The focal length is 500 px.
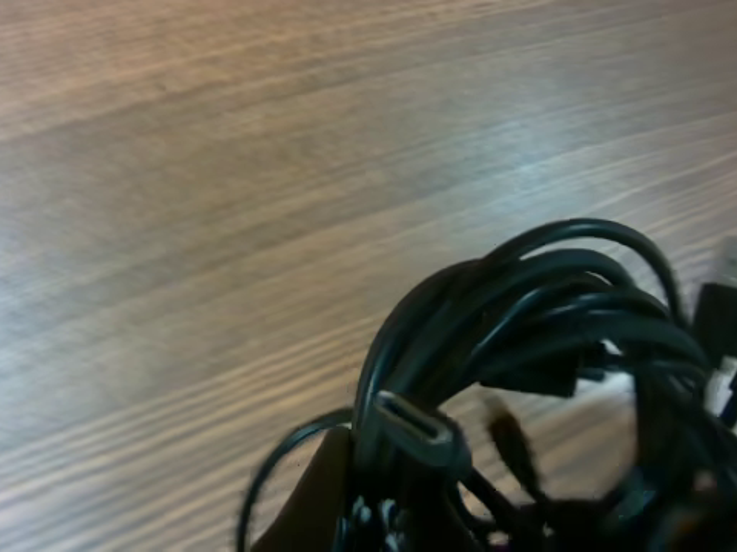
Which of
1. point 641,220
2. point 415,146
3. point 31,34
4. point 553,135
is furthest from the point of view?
point 641,220

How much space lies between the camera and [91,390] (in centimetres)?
21.4

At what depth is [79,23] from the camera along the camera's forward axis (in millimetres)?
207

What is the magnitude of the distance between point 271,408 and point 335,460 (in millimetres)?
171

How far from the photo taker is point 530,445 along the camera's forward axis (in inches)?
11.28

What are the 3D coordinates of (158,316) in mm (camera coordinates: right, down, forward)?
(-93, 18, 221)

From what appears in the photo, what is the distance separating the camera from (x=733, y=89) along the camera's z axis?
1.062ft

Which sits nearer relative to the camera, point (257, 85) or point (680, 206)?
point (257, 85)

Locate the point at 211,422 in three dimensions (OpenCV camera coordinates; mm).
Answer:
(-73, 68, 230)

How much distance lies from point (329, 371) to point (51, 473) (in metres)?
0.126

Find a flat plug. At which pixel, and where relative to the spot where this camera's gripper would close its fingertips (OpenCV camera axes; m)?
[415, 430], offset (0.007, -0.009, -0.015)

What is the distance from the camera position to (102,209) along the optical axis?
0.212 metres

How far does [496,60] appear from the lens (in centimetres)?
26.8

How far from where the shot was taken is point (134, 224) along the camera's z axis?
216mm

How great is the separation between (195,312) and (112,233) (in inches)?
1.90

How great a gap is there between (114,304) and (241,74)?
0.385 feet

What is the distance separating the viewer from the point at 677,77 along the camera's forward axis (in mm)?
308

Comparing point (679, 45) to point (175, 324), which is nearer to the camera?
point (175, 324)
